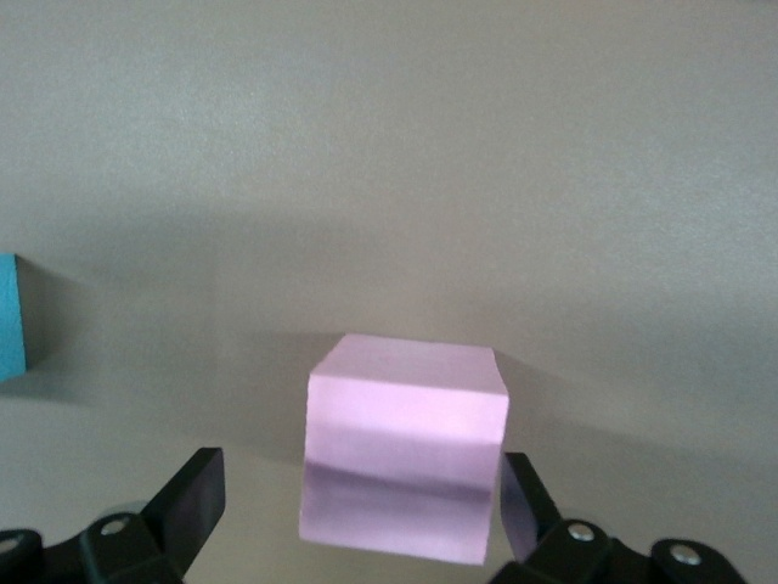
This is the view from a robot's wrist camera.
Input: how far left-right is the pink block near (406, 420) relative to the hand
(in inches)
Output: right by 0.6
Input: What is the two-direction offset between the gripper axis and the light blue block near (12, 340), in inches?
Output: left by 6.5; up by 1.5
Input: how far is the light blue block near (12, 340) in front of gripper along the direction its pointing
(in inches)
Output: 2.2
